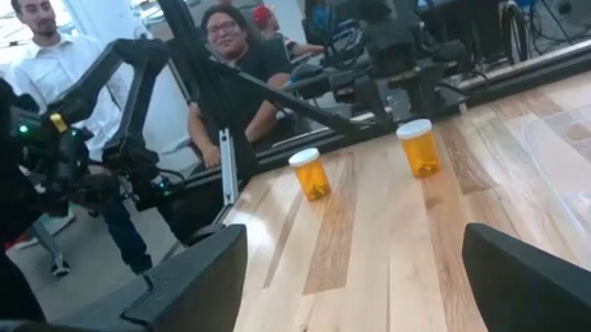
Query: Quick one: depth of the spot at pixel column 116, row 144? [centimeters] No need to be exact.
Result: approximately 85 centimeters
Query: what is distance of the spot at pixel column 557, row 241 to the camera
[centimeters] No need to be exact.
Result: approximately 33 centimeters
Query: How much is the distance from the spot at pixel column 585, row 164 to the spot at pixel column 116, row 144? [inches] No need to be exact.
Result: approximately 31 inches
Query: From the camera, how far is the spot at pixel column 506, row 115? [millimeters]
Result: approximately 602 millimeters
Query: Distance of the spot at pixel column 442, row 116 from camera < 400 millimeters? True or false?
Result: false
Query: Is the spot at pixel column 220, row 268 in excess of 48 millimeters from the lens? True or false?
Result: true
